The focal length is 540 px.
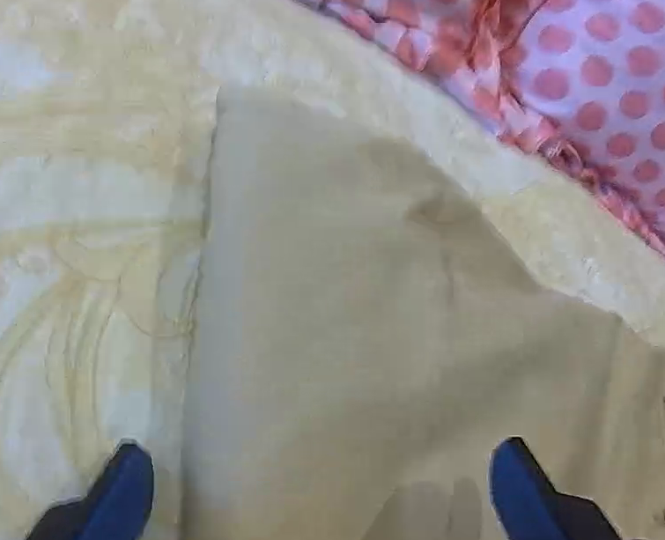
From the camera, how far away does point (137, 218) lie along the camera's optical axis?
14.7 cm

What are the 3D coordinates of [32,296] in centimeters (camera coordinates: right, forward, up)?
(-7.0, 11.3, -0.5)

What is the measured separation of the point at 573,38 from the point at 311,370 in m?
0.40

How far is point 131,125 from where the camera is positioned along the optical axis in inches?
6.59

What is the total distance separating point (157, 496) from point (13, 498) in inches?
1.27

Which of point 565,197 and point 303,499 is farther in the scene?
point 565,197

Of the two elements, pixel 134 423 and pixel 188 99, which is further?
pixel 188 99

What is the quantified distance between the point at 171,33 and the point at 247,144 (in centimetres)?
9.2

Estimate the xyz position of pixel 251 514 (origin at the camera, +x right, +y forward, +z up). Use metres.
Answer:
(-0.016, 0.102, -0.050)

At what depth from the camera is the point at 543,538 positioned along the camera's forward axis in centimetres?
8.1

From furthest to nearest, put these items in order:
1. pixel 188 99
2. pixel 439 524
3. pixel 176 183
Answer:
1. pixel 188 99
2. pixel 176 183
3. pixel 439 524

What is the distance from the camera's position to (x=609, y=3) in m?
0.37

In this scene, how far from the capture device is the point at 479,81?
0.36 m

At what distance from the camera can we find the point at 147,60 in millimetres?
192

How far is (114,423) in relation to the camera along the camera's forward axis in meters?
0.11

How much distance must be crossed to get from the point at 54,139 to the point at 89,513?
0.11 meters

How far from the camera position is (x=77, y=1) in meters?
0.19

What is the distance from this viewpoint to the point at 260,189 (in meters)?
0.16

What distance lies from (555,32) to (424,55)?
0.15 meters

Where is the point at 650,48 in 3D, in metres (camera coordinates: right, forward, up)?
(0.265, 0.373, 0.190)

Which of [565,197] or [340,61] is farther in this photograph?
[565,197]

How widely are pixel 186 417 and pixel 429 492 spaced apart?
63 mm

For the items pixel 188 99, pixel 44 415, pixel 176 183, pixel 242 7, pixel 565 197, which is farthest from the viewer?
pixel 565 197
